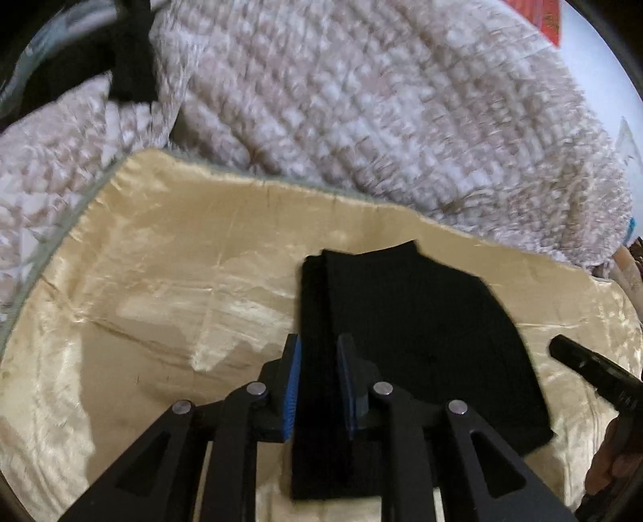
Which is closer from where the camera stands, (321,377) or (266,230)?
(321,377)

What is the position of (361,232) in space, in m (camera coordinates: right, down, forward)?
(0.053, -0.051, 0.291)

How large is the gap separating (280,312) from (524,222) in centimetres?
55.0

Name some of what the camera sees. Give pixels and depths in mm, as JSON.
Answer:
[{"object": "shiny cream cloth", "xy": [161, 289], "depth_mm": 171}, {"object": "bulky pale quilted blanket", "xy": [382, 100], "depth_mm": 285}, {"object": "black pants", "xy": [406, 341], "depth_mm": 163}]

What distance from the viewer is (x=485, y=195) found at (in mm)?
338

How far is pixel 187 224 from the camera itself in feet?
0.724

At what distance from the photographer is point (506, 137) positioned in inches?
10.77

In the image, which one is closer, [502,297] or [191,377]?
[191,377]

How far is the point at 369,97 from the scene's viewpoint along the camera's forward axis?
282 millimetres

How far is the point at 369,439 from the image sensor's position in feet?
0.217

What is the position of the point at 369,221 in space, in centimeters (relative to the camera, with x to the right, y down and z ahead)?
(6.7, -6.9, 30.5)

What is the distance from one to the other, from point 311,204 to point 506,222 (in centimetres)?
41.5

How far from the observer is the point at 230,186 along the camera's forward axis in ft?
0.913

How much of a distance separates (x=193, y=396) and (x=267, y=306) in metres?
0.091

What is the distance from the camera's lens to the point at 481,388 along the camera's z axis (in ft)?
0.479

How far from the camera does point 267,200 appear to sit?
0.915ft

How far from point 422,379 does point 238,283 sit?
0.519 ft

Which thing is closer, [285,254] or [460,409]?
[460,409]
